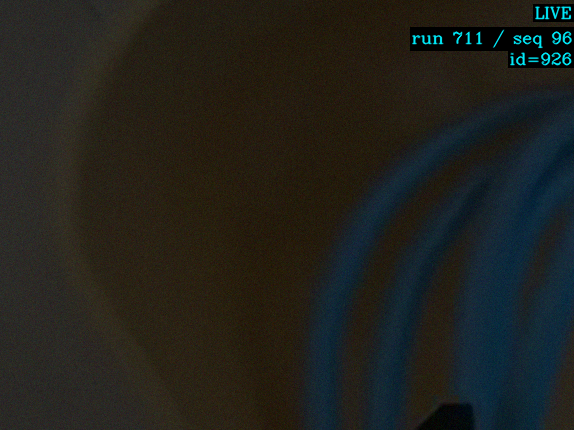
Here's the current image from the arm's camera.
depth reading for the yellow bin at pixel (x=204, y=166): 18.3 centimetres
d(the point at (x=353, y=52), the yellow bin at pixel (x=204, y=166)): 3.8 centimetres
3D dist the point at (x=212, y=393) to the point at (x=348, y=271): 3.9 centimetres
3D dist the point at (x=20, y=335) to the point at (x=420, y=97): 9.6 centimetres
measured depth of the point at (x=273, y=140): 18.5 centimetres
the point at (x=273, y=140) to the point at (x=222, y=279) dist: 3.0 centimetres
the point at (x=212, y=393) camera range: 18.6 centimetres
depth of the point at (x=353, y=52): 18.2 centimetres
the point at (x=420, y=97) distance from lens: 18.1 centimetres
